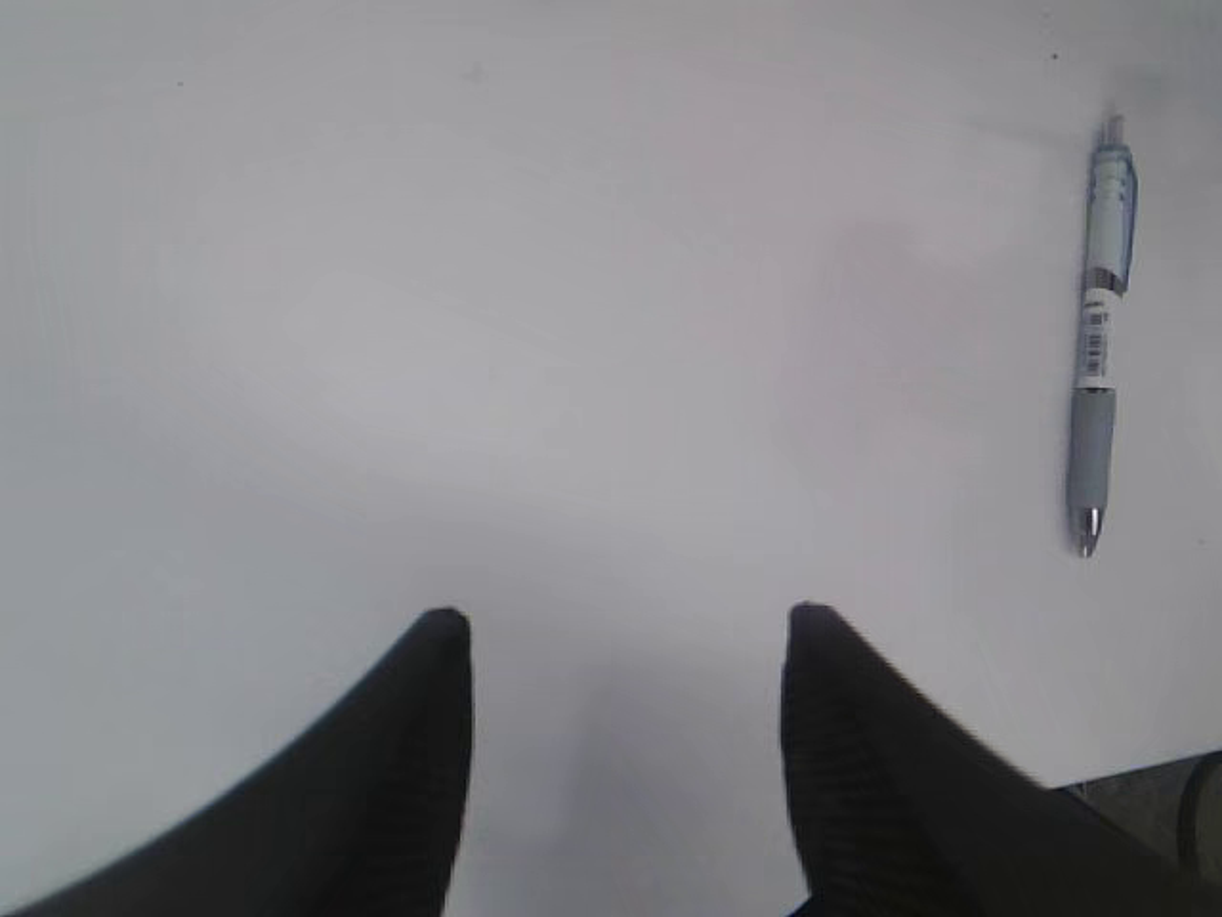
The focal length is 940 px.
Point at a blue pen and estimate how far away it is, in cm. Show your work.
Position in the image: (1096, 346)
Endpoints: (1084, 557), (1118, 117)
Size in the image = sqrt((1118 - 1084)^2 + (557 - 117)^2) = 441 px
True size: about 14.9 cm
Depth = focal length * true size / size in the image = 940 * 14.9 / 441 = 31.8 cm
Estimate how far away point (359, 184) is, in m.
0.297
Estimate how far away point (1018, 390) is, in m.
0.314
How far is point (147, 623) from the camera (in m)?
0.281
